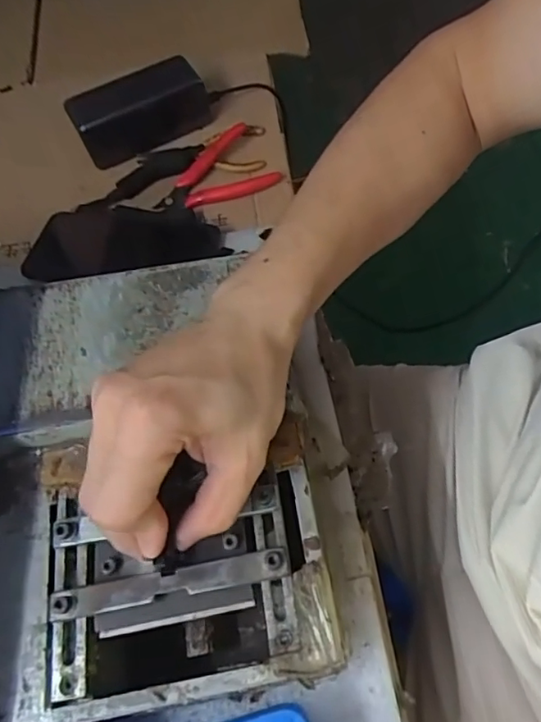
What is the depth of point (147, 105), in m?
0.529
